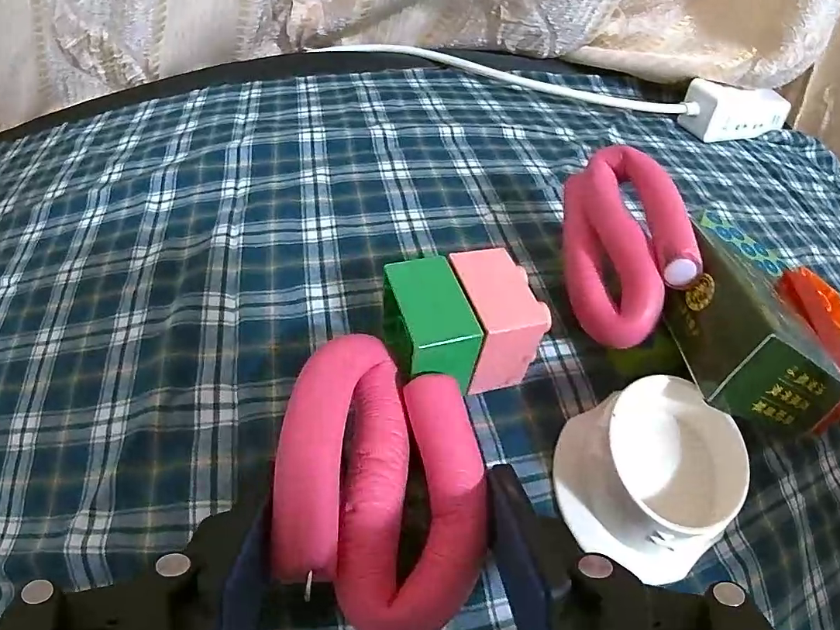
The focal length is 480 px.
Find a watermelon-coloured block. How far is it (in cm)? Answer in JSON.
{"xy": [514, 321], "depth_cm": 12.7}
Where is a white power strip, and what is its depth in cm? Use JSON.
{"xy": [729, 111], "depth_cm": 26.4}
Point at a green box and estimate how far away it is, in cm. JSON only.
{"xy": [432, 332], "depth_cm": 12.4}
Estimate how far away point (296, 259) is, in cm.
18.1
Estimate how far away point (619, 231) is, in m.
0.138
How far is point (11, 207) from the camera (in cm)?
21.1
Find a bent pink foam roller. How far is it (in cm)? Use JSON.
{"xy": [338, 531], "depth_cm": 9.9}
